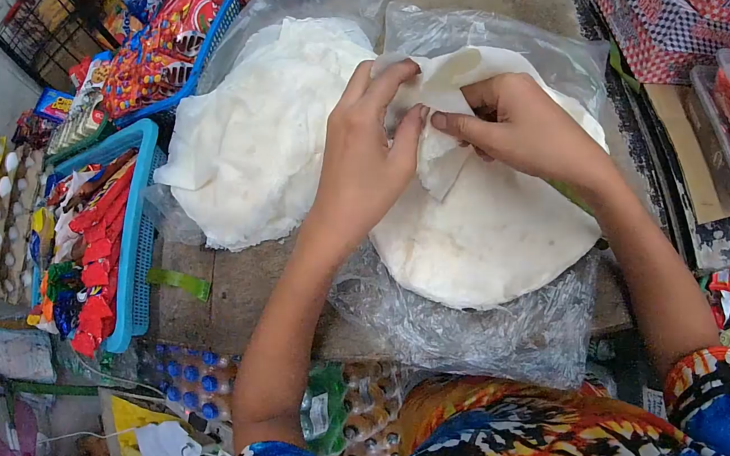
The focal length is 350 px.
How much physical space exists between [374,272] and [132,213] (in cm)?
29.9

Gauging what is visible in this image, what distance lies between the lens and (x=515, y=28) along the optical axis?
0.319 metres

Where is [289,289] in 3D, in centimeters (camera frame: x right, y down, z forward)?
(-5.6, 4.5, 24.9)

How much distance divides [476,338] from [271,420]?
20.3cm

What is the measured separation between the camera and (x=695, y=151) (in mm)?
239

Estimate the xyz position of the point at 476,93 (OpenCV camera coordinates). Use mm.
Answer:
(78, -98, 227)

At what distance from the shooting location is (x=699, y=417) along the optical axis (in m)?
0.124

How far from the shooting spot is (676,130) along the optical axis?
250mm

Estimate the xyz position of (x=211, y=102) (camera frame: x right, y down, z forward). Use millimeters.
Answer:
(-194, -146, 374)

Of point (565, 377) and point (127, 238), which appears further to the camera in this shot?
point (127, 238)

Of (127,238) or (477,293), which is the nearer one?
(477,293)

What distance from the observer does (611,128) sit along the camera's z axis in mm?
297

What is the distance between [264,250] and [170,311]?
0.163 m

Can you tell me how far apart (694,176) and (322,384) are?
0.636 meters

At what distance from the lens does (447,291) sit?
278 mm

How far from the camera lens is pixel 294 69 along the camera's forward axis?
37.5 cm

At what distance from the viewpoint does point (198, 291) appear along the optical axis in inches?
14.35

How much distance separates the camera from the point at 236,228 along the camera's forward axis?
0.354 metres

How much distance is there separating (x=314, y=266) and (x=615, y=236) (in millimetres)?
225

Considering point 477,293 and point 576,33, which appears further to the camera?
point 576,33

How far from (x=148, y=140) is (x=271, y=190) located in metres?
0.210
